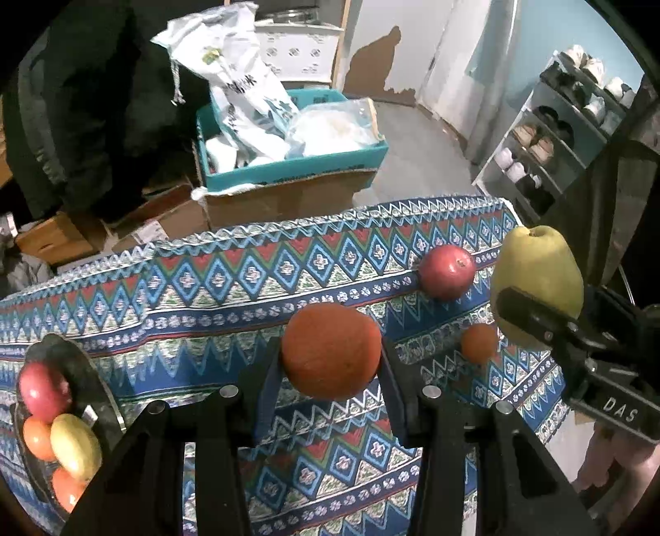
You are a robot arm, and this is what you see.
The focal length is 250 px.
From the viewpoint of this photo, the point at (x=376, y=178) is 928mm away.
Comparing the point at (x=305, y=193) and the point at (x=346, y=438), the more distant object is the point at (x=305, y=193).
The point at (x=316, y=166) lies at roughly 408mm from the camera.
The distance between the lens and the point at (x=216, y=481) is 40mm.
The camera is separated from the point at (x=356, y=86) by 1239mm.
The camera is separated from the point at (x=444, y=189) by 996mm.
